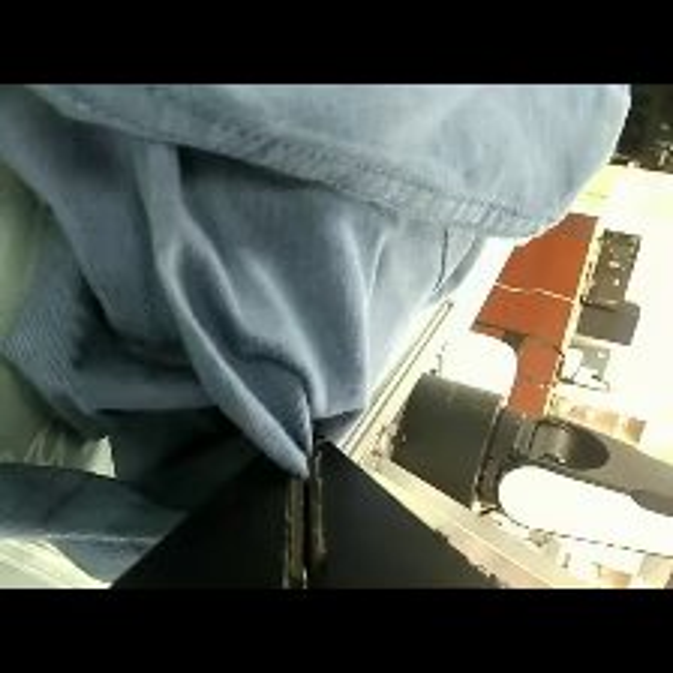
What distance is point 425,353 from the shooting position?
655 millimetres

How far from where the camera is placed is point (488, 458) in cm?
57.4

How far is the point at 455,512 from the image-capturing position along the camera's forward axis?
51.4cm

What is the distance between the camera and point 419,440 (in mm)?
584

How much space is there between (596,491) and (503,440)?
7.8cm

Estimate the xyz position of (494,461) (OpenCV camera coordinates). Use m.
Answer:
(0.144, 0.090, 0.574)

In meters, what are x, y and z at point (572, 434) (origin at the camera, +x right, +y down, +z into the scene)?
(0.210, 0.070, 0.586)

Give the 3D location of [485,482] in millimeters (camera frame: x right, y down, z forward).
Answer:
(137, 107, 574)

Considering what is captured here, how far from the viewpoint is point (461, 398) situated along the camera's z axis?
592 millimetres

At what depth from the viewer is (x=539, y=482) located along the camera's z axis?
56.3 cm

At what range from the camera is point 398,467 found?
0.548 m

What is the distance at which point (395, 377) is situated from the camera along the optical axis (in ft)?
1.883

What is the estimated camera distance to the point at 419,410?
595 mm
